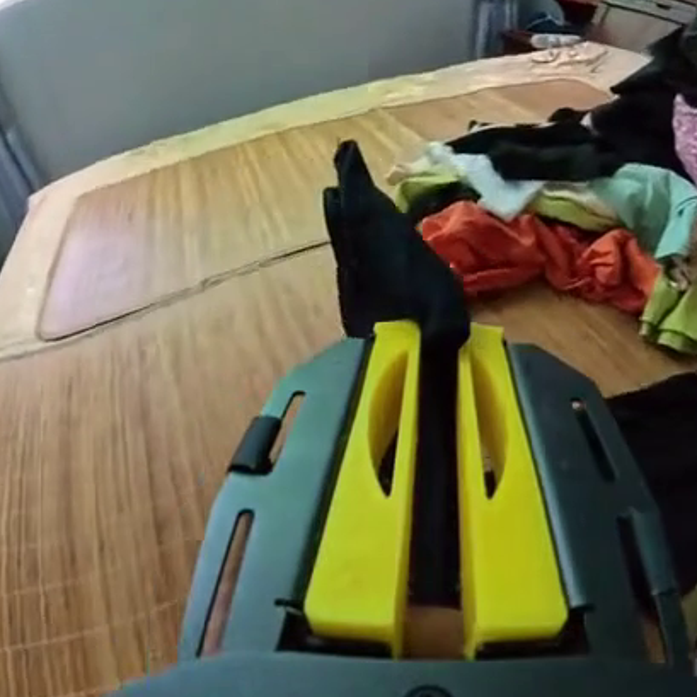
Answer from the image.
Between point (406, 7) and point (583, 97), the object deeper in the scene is point (406, 7).
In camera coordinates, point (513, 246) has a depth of 0.75 m.
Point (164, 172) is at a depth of 1.31 m.
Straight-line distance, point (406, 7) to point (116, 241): 1.97 m.
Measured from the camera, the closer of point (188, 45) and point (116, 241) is point (116, 241).
